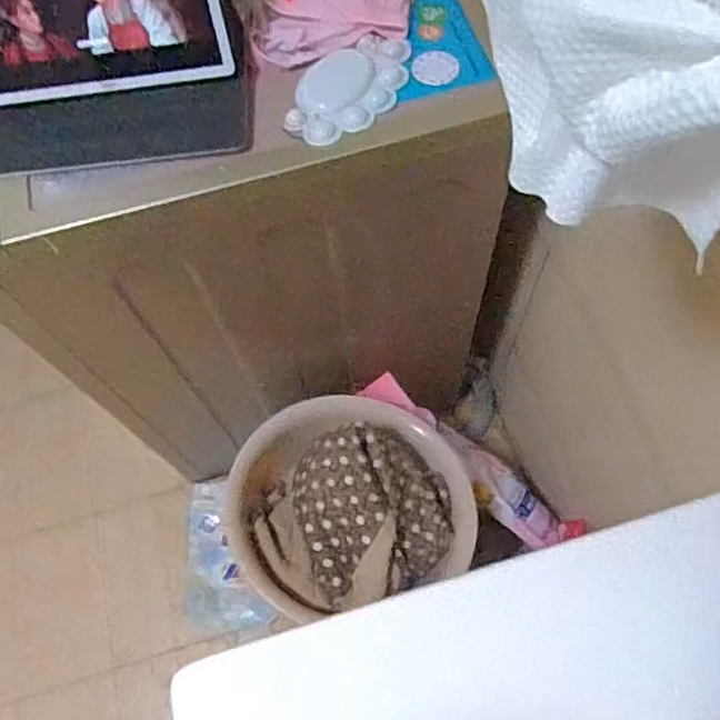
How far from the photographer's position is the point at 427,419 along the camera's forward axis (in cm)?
106.9

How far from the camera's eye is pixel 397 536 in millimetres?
899

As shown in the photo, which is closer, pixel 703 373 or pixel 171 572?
pixel 703 373

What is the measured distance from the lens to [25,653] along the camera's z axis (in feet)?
4.136

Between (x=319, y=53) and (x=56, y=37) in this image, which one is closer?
(x=56, y=37)

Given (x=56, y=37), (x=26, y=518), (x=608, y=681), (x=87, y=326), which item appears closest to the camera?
(x=608, y=681)

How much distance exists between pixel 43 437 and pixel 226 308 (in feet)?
2.955

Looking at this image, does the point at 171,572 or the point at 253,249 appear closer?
the point at 253,249

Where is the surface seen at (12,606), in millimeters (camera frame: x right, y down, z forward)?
(-709, 503, 1323)

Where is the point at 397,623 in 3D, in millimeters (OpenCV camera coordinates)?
(27, 194, 476)

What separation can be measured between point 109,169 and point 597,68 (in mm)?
530

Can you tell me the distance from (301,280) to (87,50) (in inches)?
13.10

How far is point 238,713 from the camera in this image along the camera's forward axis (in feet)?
1.462

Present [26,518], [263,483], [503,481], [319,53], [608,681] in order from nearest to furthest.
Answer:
[608,681]
[319,53]
[263,483]
[503,481]
[26,518]

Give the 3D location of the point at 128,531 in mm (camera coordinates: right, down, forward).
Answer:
(-480, 355, 1341)

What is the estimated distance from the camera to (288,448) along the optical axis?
97.4 centimetres

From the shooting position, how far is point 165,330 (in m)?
0.810

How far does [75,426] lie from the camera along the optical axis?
1.455 m

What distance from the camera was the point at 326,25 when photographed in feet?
2.198

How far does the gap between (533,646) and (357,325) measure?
560 millimetres

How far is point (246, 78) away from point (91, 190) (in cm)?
19.0

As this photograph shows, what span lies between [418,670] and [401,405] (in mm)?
606

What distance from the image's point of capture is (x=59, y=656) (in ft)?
4.052
